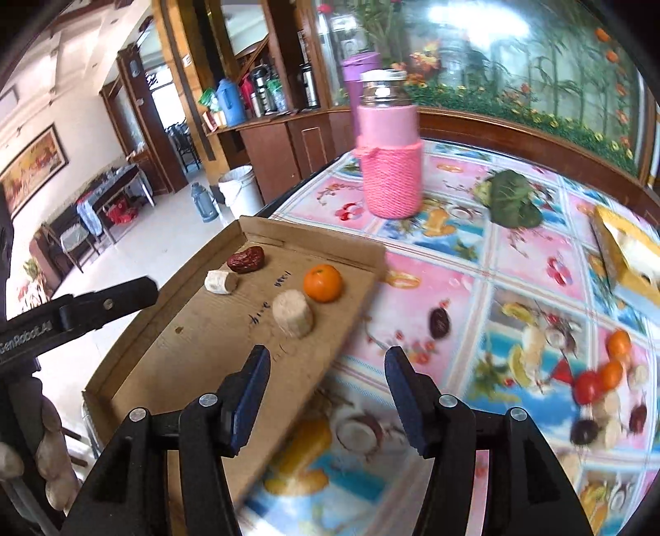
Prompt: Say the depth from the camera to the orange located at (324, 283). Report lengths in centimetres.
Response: 22.2 cm.

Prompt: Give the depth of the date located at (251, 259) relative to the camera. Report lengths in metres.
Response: 0.273 m.

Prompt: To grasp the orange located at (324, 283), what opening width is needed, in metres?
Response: 0.036 m.

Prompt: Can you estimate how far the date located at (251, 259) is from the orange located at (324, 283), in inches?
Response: 3.9 in.

